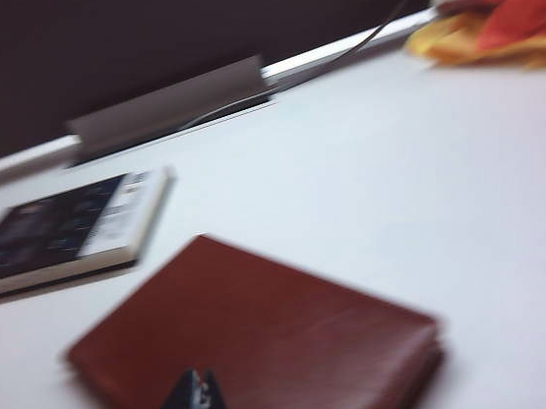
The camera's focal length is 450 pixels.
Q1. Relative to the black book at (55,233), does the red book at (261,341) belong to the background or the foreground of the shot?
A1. The foreground

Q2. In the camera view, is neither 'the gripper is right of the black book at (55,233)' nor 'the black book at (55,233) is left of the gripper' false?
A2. Yes

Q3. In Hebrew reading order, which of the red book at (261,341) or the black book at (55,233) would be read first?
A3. The red book

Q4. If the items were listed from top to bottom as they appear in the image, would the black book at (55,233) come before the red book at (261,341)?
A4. Yes

